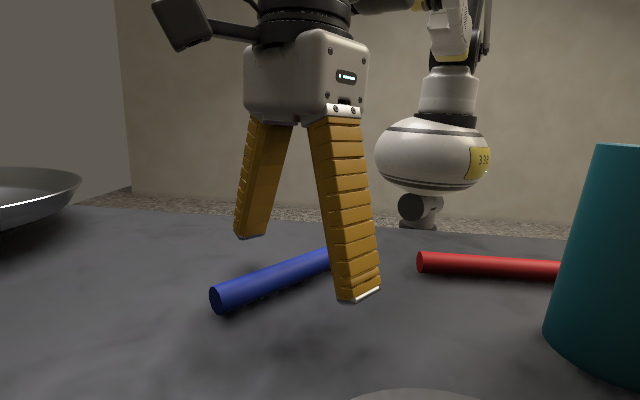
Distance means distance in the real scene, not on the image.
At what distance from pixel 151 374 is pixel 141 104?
12.594ft

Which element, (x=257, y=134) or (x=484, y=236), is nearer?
(x=257, y=134)

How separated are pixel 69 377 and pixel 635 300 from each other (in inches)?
12.42

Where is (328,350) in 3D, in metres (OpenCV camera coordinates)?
(0.005, 0.097, 0.193)

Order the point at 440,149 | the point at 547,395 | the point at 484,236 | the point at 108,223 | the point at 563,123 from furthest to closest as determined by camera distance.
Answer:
1. the point at 563,123
2. the point at 440,149
3. the point at 484,236
4. the point at 108,223
5. the point at 547,395

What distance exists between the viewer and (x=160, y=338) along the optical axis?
19.4cm

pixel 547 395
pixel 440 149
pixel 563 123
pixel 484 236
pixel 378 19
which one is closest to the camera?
pixel 547 395

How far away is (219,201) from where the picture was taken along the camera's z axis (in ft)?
11.624

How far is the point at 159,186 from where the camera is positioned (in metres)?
3.541

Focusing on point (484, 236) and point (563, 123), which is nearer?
point (484, 236)

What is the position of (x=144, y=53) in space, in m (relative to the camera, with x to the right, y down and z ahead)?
(-1.861, -1.553, 3.177)

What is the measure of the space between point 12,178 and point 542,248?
73.6 centimetres

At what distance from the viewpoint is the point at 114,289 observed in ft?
0.795

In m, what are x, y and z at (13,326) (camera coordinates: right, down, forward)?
(-0.200, 0.082, 0.195)

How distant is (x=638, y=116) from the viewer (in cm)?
319.4

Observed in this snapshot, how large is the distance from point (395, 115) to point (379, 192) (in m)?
0.871

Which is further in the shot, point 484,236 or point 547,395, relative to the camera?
point 484,236

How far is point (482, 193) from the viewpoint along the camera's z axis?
11.324 ft

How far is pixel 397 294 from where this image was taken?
263 mm

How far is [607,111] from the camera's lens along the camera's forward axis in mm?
3190

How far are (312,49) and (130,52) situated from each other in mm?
3908

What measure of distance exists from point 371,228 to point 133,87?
12.805 ft

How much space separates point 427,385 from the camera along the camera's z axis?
0.172 meters
